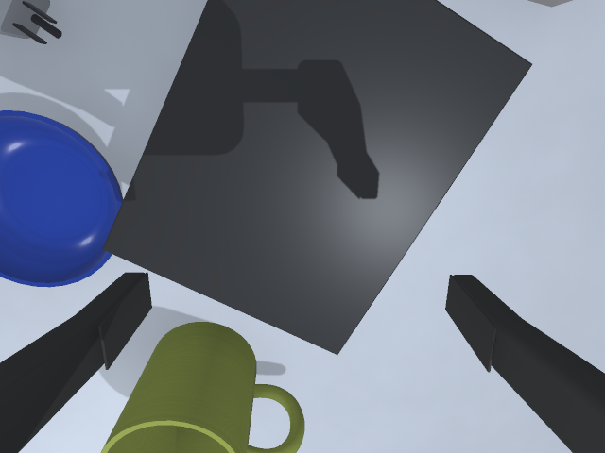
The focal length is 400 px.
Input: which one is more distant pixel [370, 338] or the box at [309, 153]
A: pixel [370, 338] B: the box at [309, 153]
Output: A
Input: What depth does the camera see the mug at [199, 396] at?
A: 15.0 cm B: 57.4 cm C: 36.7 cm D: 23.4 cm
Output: D
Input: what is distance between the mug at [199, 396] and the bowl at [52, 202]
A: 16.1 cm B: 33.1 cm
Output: A
